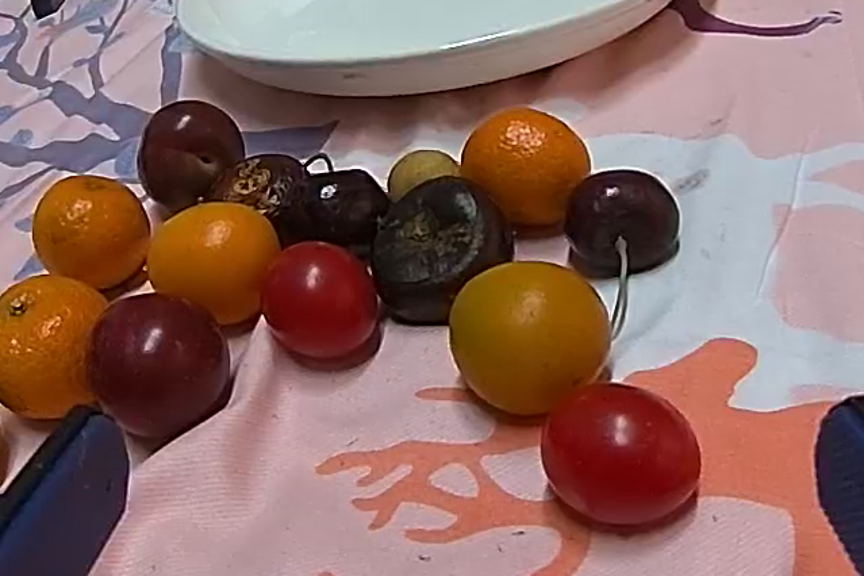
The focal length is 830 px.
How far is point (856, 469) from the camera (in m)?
0.10
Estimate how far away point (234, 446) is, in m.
0.19
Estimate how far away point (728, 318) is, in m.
0.20
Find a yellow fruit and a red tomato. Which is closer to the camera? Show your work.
Yellow fruit: pixel (528, 329), depth ≈ 18.0 cm
Red tomato: pixel (618, 450), depth ≈ 15.5 cm
Compare the depths: 15.5 < 18.0
Closer: red tomato
